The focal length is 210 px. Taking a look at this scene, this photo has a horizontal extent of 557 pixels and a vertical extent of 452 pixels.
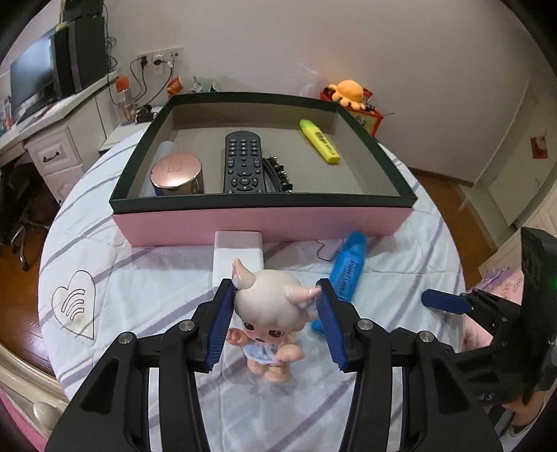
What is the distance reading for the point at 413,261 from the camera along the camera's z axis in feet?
0.66

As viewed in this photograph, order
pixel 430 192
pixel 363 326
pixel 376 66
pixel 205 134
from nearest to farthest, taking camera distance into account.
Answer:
pixel 363 326 → pixel 205 134 → pixel 376 66 → pixel 430 192

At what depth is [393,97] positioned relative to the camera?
1069 millimetres

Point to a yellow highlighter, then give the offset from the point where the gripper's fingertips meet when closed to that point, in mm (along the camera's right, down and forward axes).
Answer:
(319, 145), offset (67, -154, 157)

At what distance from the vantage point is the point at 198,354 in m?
0.06

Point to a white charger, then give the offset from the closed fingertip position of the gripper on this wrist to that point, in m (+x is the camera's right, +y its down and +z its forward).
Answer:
[238, 250], offset (-0.027, -0.017, 0.035)

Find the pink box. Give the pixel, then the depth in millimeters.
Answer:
(261,223), 172 millimeters

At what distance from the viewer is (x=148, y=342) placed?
66 millimetres

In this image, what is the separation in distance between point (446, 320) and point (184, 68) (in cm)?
128.6

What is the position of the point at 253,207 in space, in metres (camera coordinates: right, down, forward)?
(-0.015, -0.015, 0.159)

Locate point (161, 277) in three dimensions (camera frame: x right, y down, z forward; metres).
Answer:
(-0.093, 0.041, 0.159)

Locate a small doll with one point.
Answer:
(272, 303)

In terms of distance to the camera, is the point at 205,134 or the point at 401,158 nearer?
the point at 205,134

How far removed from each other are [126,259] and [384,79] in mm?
1503

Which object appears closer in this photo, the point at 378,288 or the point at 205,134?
the point at 378,288

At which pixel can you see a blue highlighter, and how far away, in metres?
(348,271), 0.174 metres

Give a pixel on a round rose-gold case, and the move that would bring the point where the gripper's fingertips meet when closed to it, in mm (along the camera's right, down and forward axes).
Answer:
(176, 174), offset (-78, -79, 27)

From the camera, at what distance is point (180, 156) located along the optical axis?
0.17m

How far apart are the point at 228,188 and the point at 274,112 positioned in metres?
0.19

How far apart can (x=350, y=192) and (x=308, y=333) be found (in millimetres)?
176

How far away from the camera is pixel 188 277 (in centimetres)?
16.4

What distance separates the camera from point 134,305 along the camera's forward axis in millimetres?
139

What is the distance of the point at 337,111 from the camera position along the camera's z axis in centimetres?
32.0
